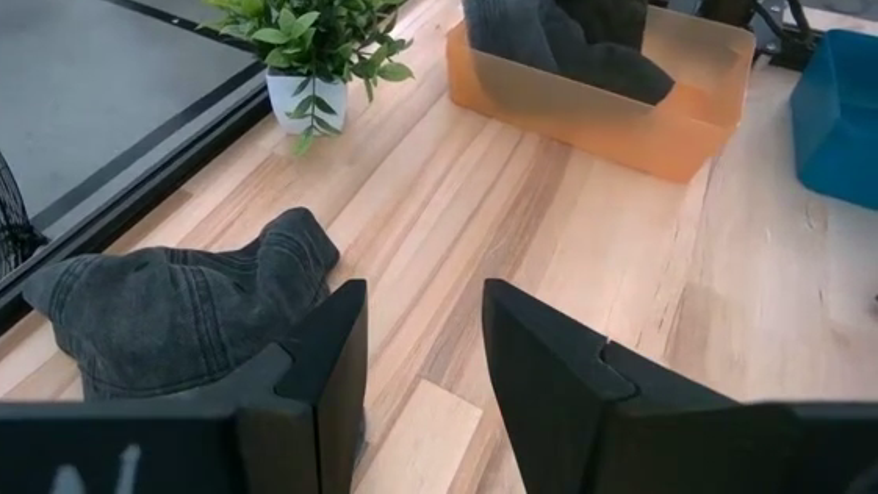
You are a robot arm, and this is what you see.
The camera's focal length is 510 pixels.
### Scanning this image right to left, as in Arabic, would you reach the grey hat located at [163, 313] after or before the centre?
After

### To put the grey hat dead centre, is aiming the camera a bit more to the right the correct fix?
No

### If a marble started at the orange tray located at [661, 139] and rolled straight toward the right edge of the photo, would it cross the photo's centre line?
No

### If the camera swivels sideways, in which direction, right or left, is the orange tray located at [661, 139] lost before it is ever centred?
Left

